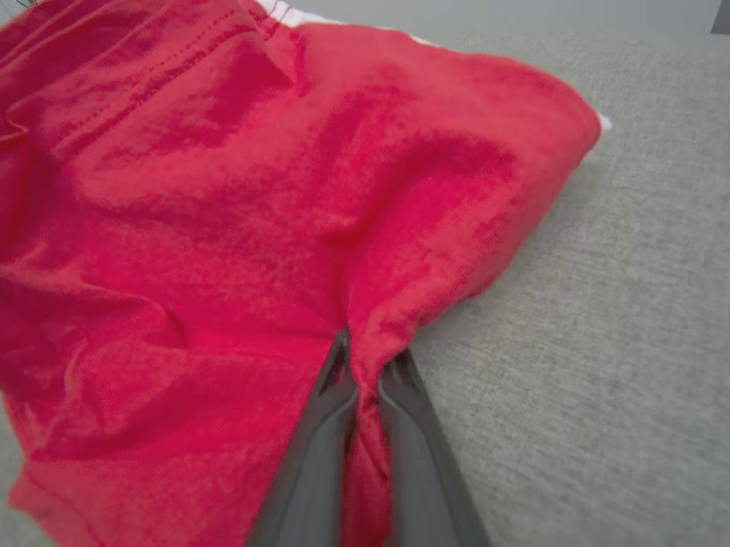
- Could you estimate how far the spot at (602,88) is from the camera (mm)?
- Somewhere near 170 millimeters.
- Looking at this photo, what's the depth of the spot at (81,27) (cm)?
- Looks like 11.4 centimeters.
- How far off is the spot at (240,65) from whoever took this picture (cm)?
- About 11.2 centimeters from the camera.
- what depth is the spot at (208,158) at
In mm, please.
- Its depth is about 104 millimeters.
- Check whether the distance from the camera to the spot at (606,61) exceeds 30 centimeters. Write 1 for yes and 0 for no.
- 0
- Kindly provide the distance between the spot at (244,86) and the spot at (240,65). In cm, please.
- It comes to 0.6 centimeters.
